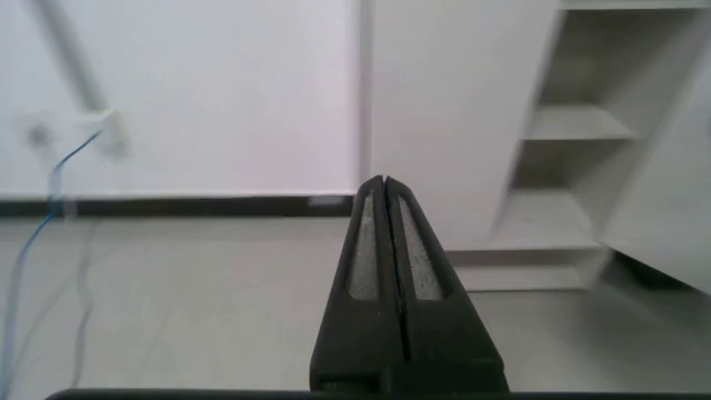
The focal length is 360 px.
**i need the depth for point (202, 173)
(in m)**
Maybe 0.763 m.

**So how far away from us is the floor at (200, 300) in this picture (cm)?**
Roughly 67.6 cm.

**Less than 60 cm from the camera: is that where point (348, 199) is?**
Nope

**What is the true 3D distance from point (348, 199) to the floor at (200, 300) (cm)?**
It comes to 35.7 cm.

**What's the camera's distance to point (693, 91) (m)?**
Point (693, 91) sits about 0.445 m away.

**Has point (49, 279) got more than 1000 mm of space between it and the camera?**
Nope

